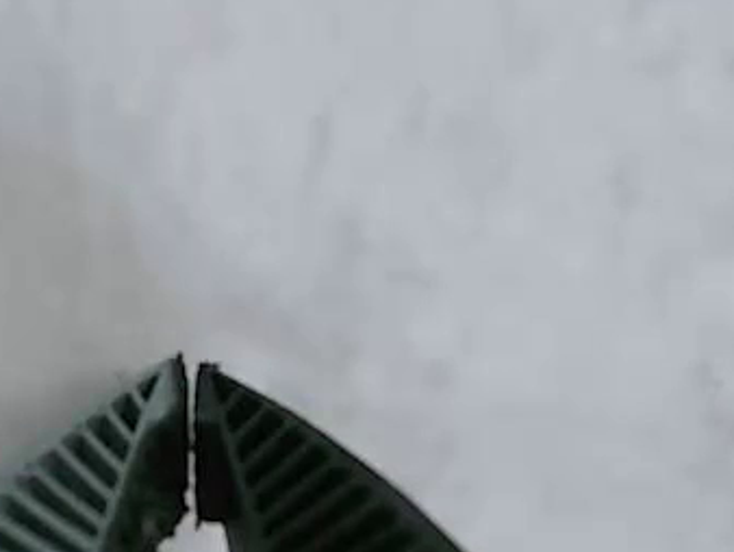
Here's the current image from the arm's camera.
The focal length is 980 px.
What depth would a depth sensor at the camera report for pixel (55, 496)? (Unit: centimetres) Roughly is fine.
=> 10
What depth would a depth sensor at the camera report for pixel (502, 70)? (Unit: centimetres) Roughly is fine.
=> 12
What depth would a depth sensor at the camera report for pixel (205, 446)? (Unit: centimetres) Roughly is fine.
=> 11
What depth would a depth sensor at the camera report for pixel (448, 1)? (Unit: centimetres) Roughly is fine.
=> 12
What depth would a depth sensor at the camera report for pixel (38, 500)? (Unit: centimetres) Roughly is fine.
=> 10
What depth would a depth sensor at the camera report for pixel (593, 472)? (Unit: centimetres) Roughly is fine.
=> 13
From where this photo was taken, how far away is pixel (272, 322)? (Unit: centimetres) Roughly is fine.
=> 13
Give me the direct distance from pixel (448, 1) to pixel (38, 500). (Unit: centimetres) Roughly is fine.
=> 7
